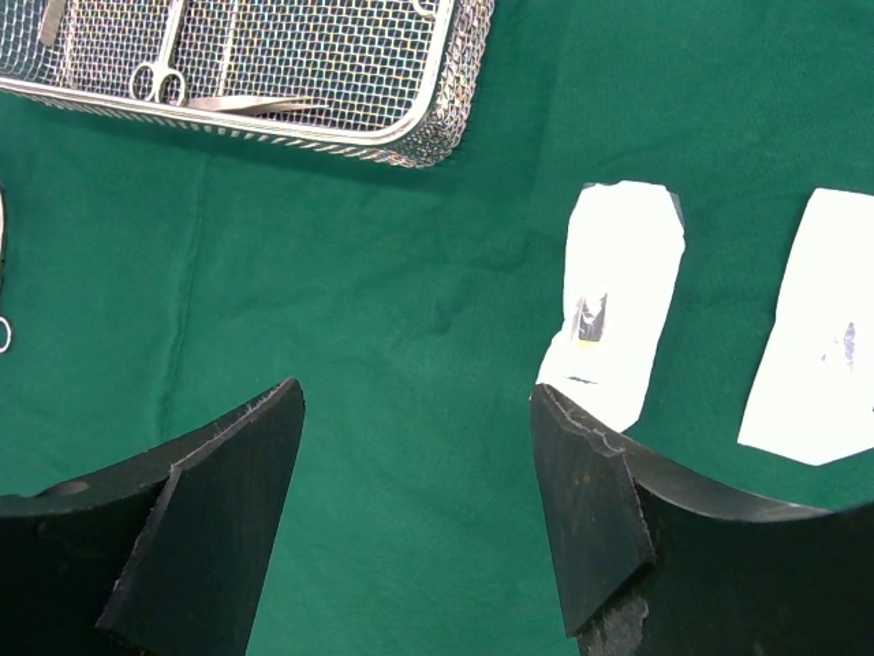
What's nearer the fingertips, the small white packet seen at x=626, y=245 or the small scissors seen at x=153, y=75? small white packet
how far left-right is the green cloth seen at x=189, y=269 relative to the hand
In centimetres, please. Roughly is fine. left by 16
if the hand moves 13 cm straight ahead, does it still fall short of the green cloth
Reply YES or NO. YES.
